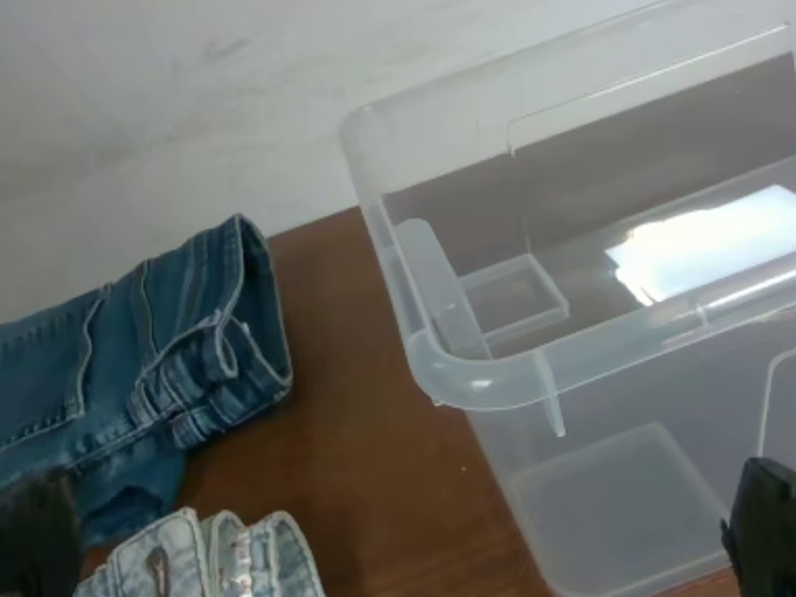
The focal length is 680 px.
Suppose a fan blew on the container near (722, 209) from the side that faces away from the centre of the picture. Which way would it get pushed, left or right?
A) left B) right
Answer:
A
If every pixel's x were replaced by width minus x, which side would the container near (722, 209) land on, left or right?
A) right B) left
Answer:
B
